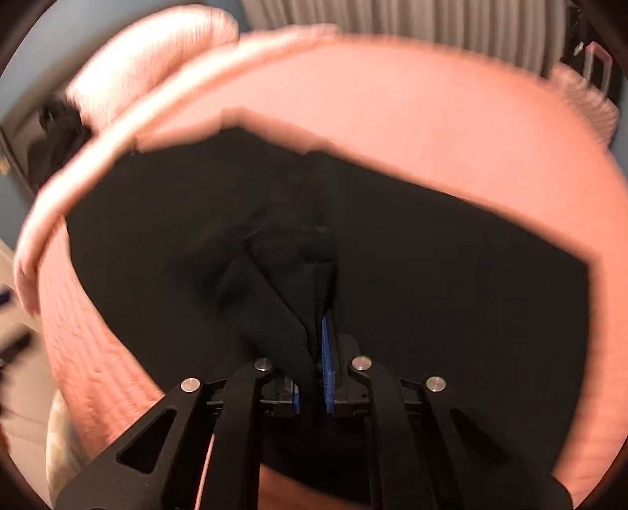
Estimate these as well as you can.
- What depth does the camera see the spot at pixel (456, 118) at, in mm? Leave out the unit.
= 257
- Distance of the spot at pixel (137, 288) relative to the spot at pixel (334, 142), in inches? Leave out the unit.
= 9.7
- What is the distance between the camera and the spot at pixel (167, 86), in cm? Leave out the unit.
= 58.4
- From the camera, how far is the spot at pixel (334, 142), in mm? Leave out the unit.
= 245
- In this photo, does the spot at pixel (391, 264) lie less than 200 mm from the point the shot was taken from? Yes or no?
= Yes.
